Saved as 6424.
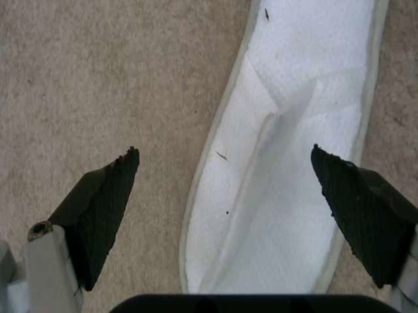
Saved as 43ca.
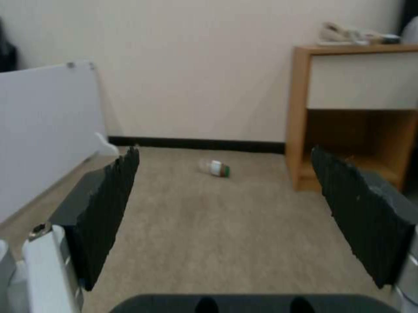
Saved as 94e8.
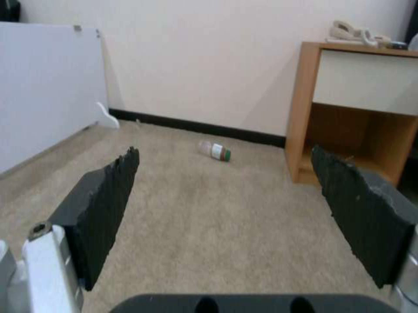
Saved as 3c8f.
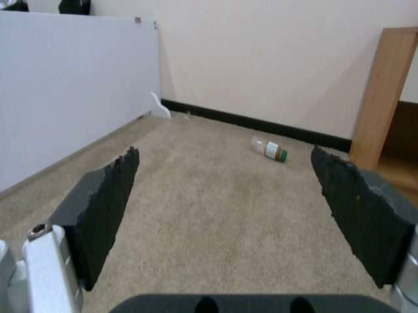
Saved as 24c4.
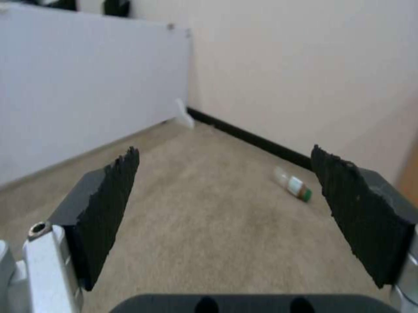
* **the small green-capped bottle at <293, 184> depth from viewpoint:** 87 cm.
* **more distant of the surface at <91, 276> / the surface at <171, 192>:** The surface at <171, 192>.
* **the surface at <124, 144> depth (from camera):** 99 cm.
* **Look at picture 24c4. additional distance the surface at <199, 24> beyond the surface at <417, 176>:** 48 cm.
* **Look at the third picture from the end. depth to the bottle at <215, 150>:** 103 cm.
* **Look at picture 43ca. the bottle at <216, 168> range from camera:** 102 cm.
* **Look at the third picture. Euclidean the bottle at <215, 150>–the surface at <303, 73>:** 47 cm.
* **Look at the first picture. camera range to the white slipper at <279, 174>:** 15 cm.
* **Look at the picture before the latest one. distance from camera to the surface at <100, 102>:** 96 cm.
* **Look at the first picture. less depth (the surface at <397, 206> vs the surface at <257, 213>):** The surface at <397, 206>.
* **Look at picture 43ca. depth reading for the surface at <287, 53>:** 103 cm.
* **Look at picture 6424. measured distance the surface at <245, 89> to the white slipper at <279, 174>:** 5 cm.
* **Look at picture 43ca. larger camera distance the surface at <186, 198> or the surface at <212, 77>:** The surface at <212, 77>.
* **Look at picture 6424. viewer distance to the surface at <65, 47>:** 24 cm.
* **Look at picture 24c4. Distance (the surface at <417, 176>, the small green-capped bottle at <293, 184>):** 39 cm.
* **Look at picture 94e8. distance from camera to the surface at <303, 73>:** 93 cm.
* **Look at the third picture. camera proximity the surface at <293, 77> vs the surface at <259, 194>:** The surface at <259, 194>.
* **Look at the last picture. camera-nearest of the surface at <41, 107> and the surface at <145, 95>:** The surface at <41, 107>.
